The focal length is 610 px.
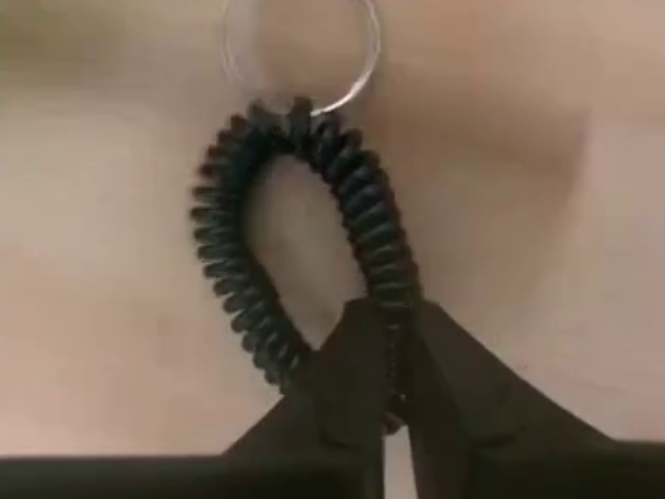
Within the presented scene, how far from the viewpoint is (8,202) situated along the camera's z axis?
0.407 feet

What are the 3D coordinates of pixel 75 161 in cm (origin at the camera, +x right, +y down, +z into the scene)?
(-5.1, -1.8, 11.9)

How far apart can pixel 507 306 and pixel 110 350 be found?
3.36 inches

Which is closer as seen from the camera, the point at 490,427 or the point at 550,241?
the point at 490,427

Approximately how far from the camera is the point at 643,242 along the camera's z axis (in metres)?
0.110

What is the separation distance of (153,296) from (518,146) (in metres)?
0.079

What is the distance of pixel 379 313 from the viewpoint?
100 mm

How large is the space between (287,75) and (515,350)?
69mm

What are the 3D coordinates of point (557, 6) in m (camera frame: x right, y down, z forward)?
(0.037, -0.040, 0.098)

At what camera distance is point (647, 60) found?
100mm

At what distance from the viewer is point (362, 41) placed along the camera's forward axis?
0.104 metres

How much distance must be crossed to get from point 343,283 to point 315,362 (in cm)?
4.1

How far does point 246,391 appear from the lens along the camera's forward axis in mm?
133

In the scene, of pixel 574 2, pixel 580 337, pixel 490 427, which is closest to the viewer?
pixel 490 427

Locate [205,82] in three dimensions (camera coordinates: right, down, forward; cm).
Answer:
(-2.3, -3.1, 11.0)

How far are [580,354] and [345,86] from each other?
69mm

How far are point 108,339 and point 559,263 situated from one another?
95 millimetres

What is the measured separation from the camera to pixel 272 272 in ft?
0.399

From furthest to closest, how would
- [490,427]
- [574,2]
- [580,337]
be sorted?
1. [580,337]
2. [574,2]
3. [490,427]

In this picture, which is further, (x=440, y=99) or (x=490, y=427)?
(x=440, y=99)

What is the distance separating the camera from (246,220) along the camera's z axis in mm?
118

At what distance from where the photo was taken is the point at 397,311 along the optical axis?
0.329ft

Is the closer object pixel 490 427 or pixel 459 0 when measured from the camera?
pixel 490 427
